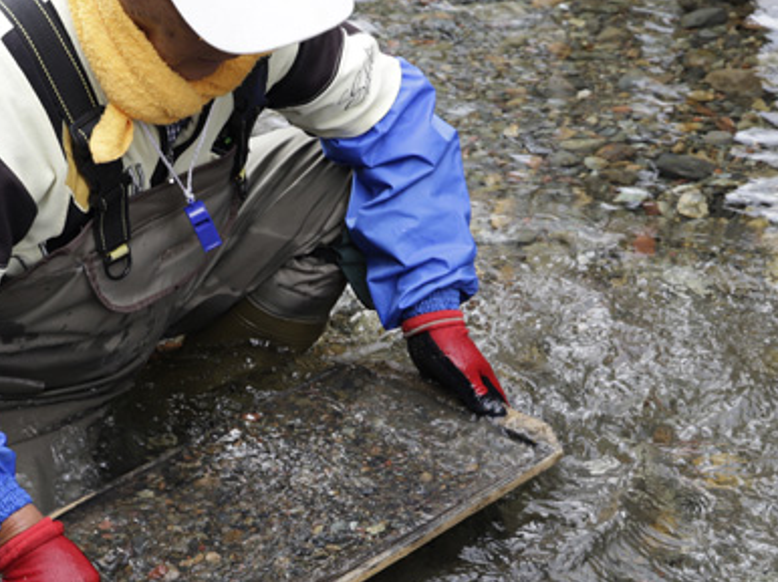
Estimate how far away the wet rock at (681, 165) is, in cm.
409.0
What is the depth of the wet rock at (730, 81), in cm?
457.8
